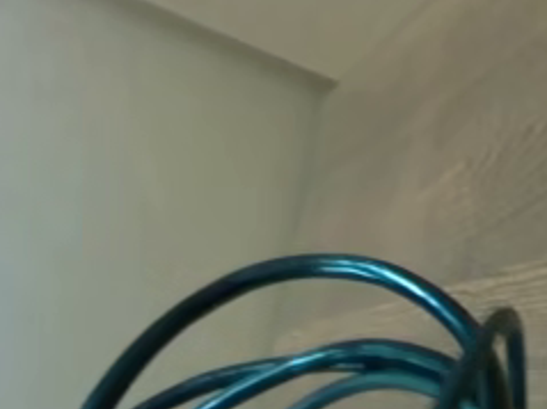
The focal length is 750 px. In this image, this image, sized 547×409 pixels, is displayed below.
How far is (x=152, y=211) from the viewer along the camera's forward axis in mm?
1052

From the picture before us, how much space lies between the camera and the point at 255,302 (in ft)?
3.489

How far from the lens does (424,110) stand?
0.790 m

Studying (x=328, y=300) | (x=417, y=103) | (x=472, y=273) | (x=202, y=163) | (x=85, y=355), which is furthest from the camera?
(x=202, y=163)

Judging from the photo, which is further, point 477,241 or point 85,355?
point 85,355

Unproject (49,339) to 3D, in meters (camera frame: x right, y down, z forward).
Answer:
(-0.267, 0.168, 0.986)

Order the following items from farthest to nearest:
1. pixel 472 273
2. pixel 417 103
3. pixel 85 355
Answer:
pixel 85 355 → pixel 417 103 → pixel 472 273

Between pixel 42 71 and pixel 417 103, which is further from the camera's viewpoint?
pixel 42 71

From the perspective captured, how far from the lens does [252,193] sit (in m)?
1.095

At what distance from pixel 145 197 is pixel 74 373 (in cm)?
24.2

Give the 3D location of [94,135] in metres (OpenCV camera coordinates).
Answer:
(-0.226, -0.089, 1.052)

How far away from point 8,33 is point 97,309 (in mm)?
374

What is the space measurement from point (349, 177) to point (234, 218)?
0.667 feet

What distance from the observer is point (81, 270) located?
101.4 cm

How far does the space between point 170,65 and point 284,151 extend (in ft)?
0.649

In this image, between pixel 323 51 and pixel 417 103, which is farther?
pixel 323 51

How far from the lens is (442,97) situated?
75.5cm

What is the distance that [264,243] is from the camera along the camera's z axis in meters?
1.084

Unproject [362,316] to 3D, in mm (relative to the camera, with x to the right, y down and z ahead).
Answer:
(96, 119, 787)

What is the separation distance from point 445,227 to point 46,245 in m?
0.552

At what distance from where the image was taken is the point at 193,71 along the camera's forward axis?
1.104 metres

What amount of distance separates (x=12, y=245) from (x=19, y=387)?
173 mm

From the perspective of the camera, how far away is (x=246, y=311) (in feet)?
3.467
